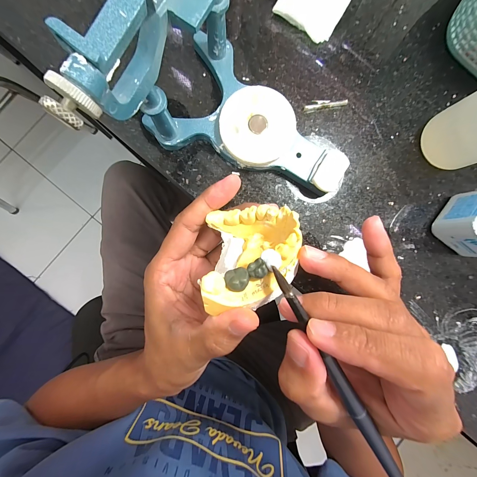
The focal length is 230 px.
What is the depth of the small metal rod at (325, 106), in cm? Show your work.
Edge pixels: (303, 108), (348, 100)
Real size: about 3.7 cm
Size in the image = sqrt((348 - 303)^2 + (108 - 100)^2) = 46 px
Depth = focal length * real size / size in the image = 230 * 3.7 / 46 = 18.5 cm
